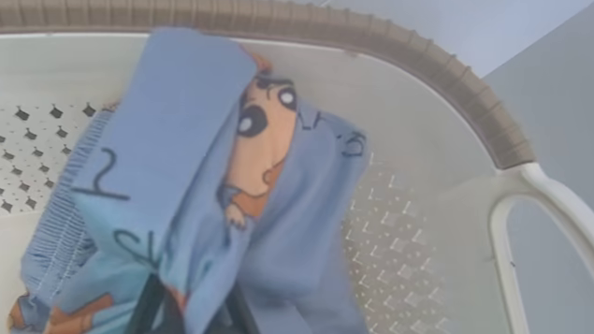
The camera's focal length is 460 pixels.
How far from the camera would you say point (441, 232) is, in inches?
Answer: 7.9 in.
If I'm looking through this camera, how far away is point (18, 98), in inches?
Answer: 6.7 in.
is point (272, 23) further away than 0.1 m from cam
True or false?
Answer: True.
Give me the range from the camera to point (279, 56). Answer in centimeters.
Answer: 18.3 cm.
